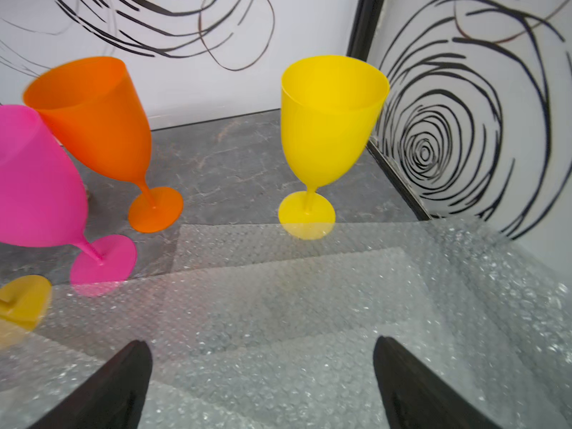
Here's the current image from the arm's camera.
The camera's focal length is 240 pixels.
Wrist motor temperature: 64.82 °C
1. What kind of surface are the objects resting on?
They are on a dark grey surface with a stone-like look.
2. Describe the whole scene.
Brightly coloured goblets in pink, orange and yellow are on a dark grey surface, with clear bubble wrap spread out in front of them. Behind and to the right are white panels decorated with swirling black lines. Two dark gripper fingers show at the bottom edge.
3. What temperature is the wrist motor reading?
64.82 °C
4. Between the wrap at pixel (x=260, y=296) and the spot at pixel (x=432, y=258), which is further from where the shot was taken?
The spot at pixel (x=432, y=258)
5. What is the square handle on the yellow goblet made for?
It has no handle, just a round-footed stem.
